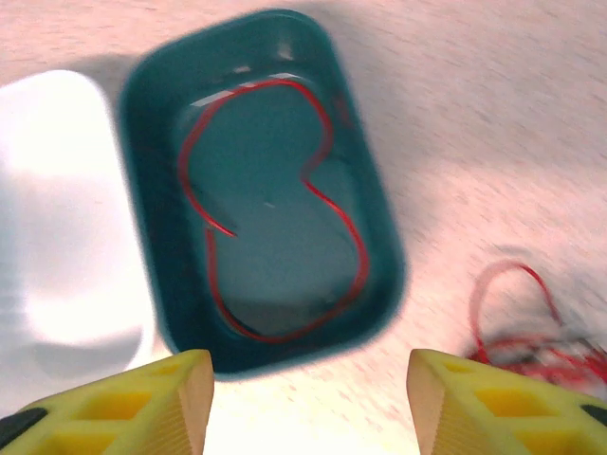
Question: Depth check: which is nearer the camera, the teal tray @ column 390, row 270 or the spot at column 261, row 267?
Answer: Going with the teal tray @ column 390, row 270.

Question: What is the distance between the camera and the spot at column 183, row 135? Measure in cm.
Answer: Roughly 32.3 centimetres from the viewpoint.

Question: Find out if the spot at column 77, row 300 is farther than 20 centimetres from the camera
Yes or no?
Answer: Yes

